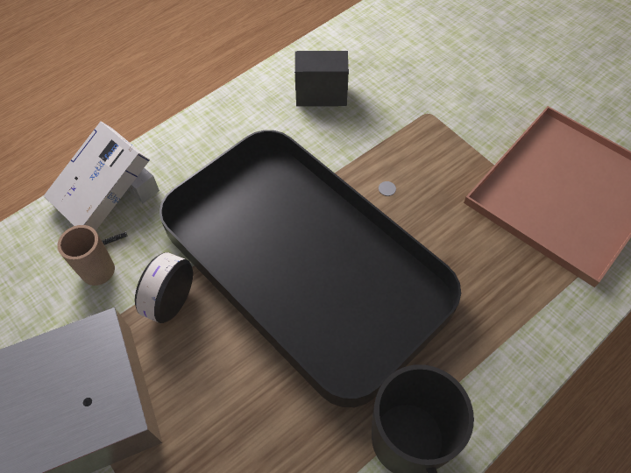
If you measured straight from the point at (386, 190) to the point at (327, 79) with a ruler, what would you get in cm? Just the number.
20

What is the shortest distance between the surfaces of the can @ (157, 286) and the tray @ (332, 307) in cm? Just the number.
1

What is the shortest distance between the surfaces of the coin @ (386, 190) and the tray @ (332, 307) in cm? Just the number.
4

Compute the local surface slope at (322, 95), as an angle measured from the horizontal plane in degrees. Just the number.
90

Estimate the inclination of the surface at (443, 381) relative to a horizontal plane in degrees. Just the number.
87

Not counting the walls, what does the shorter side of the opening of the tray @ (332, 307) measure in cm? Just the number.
22

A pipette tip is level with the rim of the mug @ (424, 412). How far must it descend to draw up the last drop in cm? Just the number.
12

